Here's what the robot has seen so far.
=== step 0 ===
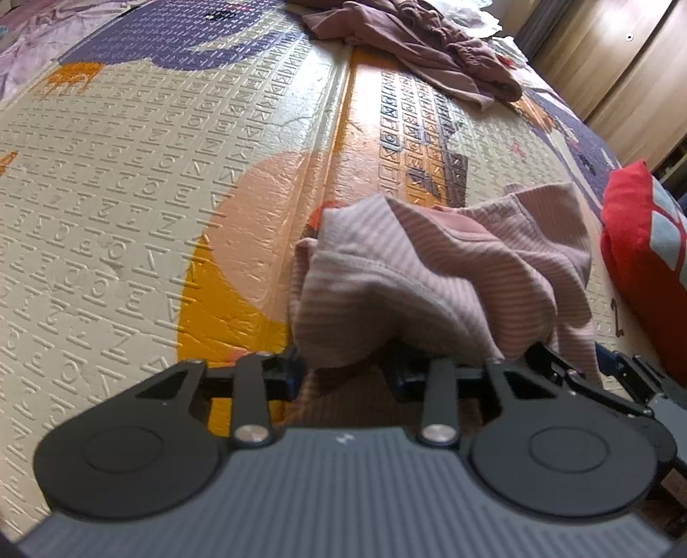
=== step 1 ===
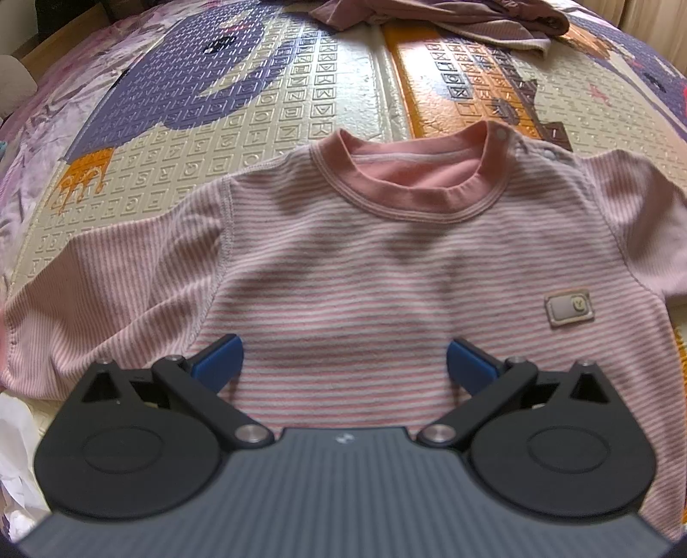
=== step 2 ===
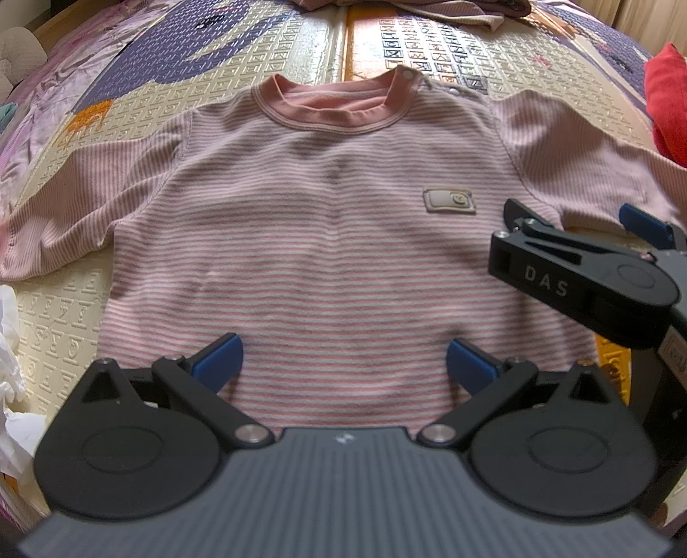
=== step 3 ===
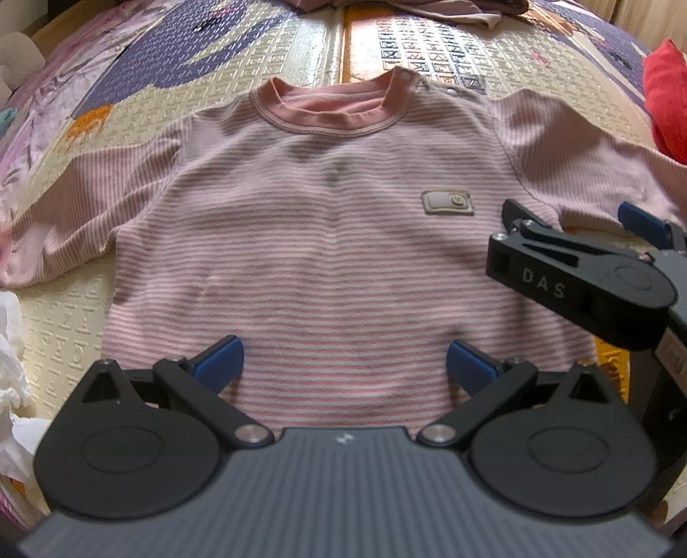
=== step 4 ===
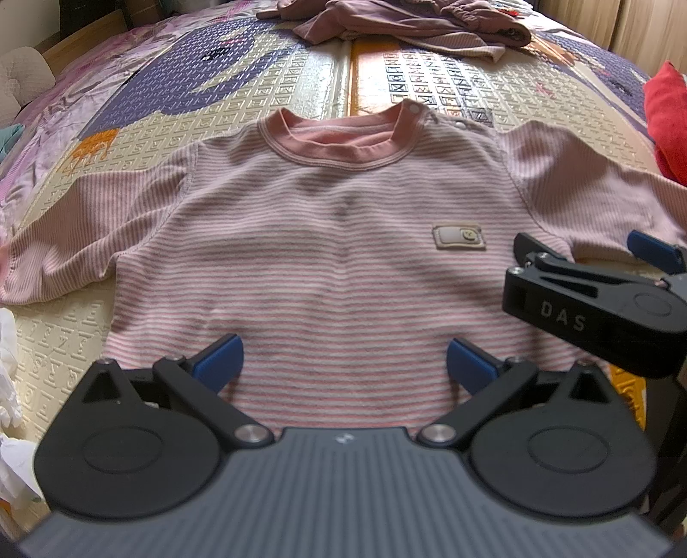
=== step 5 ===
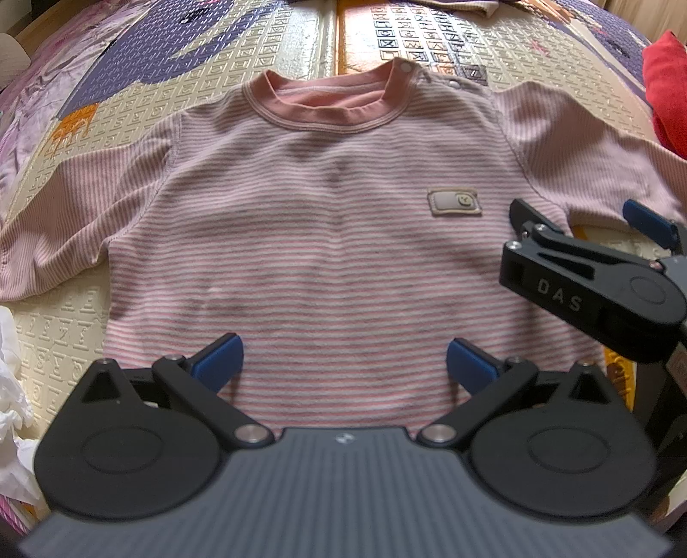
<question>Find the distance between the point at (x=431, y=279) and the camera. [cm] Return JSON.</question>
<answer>{"answer_cm": 16.4}</answer>
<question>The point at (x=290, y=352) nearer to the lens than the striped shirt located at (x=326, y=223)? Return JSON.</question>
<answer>{"answer": true}</answer>
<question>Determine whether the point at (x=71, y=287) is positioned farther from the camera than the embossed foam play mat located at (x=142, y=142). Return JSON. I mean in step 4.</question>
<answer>{"answer": false}</answer>
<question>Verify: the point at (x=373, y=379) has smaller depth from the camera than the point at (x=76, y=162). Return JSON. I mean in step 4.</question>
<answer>{"answer": true}</answer>
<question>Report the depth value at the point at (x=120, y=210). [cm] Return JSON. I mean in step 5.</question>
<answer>{"answer_cm": 18.2}</answer>
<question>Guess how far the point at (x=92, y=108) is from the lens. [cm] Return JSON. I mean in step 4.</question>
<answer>{"answer_cm": 39.2}</answer>
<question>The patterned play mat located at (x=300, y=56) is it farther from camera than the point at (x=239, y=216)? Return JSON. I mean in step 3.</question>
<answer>{"answer": true}</answer>
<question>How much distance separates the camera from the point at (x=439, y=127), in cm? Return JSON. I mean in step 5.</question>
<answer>{"answer_cm": 20.3}</answer>
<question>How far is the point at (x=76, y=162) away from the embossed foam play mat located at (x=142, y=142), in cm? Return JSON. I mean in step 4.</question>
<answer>{"answer_cm": 11.8}</answer>
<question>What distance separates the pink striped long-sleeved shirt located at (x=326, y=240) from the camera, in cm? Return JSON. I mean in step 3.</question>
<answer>{"answer_cm": 18.4}</answer>
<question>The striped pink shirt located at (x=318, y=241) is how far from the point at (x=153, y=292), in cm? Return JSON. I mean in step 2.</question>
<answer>{"answer_cm": 10.3}</answer>
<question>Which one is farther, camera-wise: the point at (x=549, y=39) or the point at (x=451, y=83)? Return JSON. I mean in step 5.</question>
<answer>{"answer": "point at (x=549, y=39)"}</answer>
